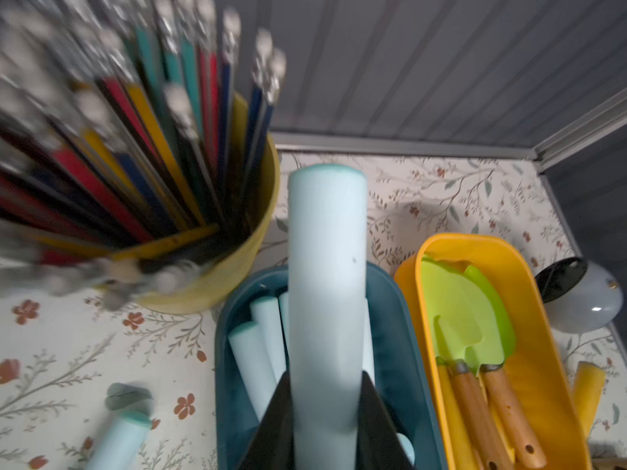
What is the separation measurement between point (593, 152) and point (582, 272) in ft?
1.088

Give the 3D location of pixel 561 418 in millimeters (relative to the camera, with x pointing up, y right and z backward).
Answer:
(-175, 253, -259)

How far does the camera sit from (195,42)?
0.117 metres

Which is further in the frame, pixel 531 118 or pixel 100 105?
pixel 531 118

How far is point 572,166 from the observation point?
1.642 feet

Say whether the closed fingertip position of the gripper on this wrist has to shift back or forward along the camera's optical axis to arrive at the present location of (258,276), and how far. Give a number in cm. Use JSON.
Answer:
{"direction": "forward", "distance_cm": 11.2}

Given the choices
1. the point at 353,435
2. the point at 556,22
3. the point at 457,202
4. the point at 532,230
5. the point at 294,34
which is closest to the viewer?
the point at 353,435

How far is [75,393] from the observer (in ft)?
0.681

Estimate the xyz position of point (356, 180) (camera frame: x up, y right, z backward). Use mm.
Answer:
(14, 12, -71)

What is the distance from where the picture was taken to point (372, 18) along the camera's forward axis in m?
0.247

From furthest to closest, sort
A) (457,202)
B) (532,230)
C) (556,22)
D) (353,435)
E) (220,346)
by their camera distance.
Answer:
(532,230) → (457,202) → (556,22) → (220,346) → (353,435)

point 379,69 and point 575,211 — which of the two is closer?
point 379,69

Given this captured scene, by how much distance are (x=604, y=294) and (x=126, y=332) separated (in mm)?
477

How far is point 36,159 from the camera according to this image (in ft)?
0.310

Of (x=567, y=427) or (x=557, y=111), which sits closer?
(x=567, y=427)

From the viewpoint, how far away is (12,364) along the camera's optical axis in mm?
203

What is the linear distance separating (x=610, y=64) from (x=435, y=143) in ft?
0.781

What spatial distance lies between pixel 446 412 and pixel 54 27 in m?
0.334

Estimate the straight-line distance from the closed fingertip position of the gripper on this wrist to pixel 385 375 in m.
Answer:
0.195

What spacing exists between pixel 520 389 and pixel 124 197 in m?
0.411

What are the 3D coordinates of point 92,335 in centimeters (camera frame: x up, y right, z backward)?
(-7.7, -18.0, -22.2)

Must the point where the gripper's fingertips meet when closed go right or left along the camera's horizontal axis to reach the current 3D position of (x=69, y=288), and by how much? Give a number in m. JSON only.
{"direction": "left", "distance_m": 0.074}

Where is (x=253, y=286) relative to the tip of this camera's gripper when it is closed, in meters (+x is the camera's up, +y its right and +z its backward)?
(0.012, -0.051, -0.114)

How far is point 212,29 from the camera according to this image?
0.373 ft

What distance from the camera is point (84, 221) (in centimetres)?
11.7

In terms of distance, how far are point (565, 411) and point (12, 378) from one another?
1.583 feet

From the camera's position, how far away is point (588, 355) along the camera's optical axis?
369mm
